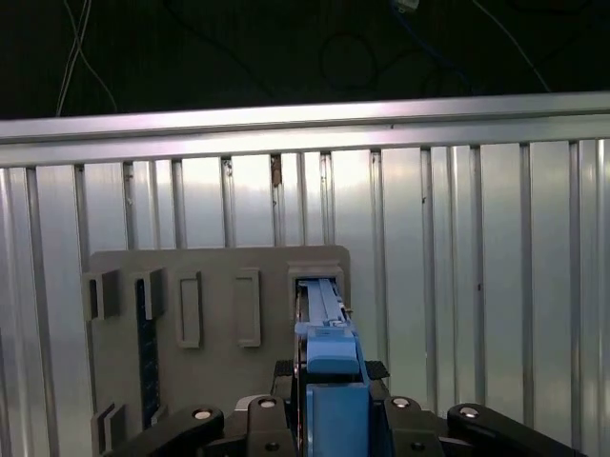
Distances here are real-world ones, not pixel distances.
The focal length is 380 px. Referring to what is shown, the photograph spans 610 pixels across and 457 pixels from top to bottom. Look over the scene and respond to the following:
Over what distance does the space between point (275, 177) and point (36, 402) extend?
0.901 ft

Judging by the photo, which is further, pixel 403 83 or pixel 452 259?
pixel 403 83

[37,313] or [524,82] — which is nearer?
[37,313]

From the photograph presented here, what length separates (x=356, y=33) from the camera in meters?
1.11

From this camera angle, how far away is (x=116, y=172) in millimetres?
304

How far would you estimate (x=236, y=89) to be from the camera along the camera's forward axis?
112.9 cm

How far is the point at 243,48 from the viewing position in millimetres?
1120

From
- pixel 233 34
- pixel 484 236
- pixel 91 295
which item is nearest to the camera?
pixel 91 295

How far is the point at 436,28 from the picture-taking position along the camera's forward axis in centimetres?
111.2

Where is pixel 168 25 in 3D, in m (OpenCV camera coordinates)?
(-0.401, -0.620, 1.119)

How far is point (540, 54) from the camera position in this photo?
111.9cm

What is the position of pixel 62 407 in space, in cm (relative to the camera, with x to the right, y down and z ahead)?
(-20.1, 14.6, 31.3)

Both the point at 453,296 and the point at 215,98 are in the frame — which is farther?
the point at 215,98

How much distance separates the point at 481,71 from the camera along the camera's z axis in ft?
3.68

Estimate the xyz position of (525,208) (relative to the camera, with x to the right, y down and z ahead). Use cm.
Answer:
(18.1, -1.9, 30.4)

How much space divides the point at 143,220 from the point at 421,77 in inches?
41.40

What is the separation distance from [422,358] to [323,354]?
0.21 metres

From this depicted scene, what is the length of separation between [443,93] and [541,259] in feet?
3.14

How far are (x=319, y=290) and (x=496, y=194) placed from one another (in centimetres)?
17.8

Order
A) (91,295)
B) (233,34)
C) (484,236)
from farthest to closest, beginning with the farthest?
(233,34) → (484,236) → (91,295)

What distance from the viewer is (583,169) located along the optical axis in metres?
0.30

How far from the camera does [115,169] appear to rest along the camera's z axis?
0.997 ft

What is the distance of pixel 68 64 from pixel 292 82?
68.0cm
